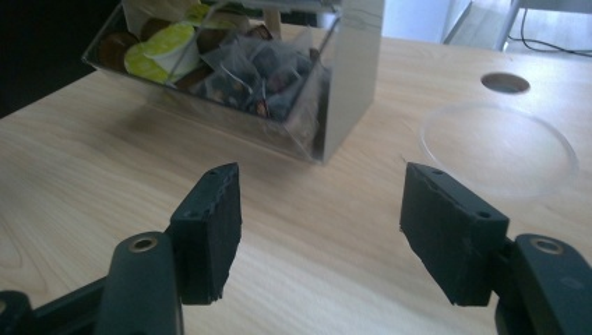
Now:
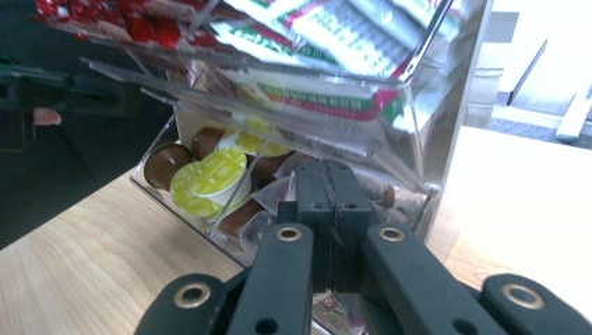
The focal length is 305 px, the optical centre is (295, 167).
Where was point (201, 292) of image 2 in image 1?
on the gripper
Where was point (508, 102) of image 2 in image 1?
hidden
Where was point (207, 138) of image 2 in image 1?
[156, 26]
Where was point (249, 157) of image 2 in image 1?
[196, 27]
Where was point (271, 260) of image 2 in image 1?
on the gripper
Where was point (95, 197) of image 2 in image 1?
[41, 103]
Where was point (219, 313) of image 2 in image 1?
on the gripper
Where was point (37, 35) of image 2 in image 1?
out of view
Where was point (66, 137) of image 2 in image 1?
out of view
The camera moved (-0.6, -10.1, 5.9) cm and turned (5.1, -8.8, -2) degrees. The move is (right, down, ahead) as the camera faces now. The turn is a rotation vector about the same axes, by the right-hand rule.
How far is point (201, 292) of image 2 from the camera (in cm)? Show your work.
Same point in image 1: it moves with the camera, so can't triangulate
Depth by eye: about 5.6 cm
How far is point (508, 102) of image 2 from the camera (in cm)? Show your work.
Same point in image 1: hidden, so can't triangulate
Depth by eye: about 147.4 cm
